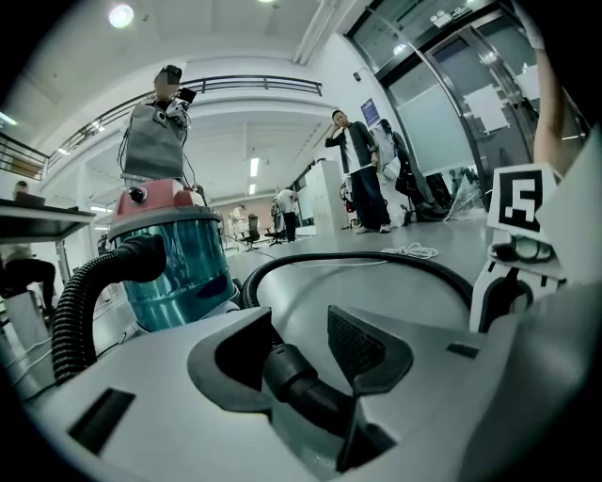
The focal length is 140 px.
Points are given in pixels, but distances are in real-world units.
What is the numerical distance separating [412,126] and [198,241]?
9.631 feet

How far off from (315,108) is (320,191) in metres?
1.727

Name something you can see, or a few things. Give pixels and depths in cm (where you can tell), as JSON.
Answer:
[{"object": "teal vacuum canister", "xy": [180, 268], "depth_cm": 23.5}, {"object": "ribbed black hose", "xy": [76, 312]}, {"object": "pinkish-red lid", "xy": [151, 200]}]

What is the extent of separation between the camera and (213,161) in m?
3.106

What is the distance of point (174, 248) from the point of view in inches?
9.00

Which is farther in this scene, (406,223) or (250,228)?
(250,228)

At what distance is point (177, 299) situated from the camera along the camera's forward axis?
0.224 meters

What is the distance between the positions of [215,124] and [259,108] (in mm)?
809

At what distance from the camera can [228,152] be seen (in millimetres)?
2930

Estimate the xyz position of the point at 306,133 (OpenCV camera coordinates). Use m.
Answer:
(0.153, -2.472, 2.907)

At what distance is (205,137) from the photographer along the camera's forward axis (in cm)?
213.7

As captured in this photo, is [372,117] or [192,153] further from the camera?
[192,153]

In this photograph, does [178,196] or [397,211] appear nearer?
[178,196]

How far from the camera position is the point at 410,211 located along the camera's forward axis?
1571 mm

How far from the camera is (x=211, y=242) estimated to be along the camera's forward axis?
12.56 inches

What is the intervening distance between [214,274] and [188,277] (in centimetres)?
6.8

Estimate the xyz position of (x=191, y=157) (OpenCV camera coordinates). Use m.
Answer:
(-2.519, -1.879, 2.585)

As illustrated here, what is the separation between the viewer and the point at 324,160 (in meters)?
2.803
